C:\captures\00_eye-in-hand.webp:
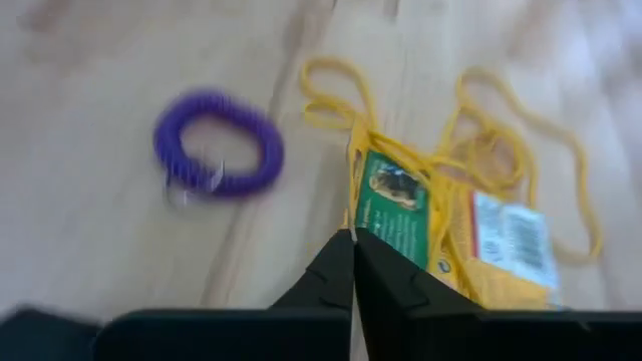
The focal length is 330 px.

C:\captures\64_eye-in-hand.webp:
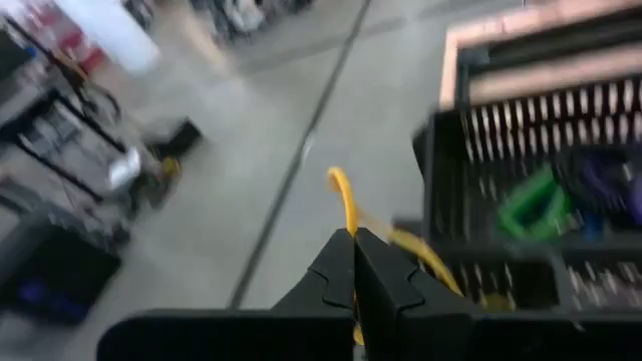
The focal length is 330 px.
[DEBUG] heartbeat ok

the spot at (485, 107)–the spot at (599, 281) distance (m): 0.126
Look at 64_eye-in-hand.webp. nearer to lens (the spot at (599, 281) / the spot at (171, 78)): spot at (599, 281)
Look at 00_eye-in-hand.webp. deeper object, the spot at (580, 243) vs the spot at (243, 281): spot at (580, 243)
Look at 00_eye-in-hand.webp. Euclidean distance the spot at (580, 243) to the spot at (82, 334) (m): 0.226
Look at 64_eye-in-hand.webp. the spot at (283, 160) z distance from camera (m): 2.107
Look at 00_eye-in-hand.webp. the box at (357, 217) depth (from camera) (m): 0.138
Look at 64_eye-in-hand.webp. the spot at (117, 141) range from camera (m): 3.025
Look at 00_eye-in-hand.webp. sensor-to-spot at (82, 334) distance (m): 0.089
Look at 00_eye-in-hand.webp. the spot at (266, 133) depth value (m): 0.146
